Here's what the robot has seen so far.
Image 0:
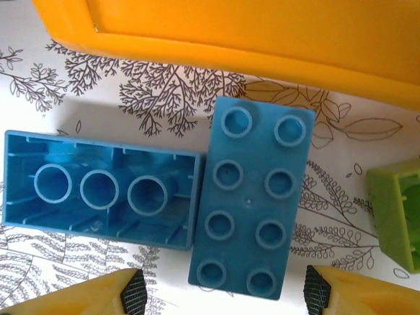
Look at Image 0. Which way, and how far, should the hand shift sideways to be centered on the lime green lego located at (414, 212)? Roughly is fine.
6 centimeters right
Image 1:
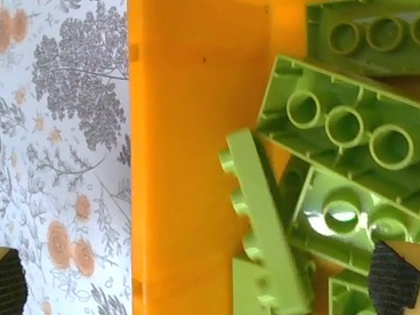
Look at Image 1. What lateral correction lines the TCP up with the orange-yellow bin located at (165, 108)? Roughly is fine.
1 centimeter left
